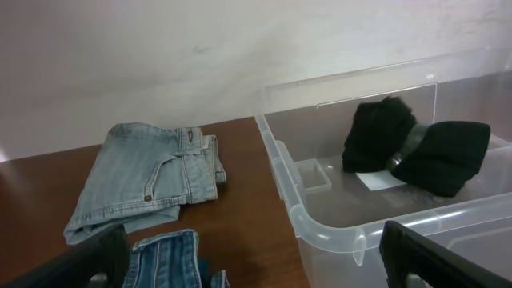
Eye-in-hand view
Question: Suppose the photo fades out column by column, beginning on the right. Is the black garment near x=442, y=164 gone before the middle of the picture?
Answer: yes

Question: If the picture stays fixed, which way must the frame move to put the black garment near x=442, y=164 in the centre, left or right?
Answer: right

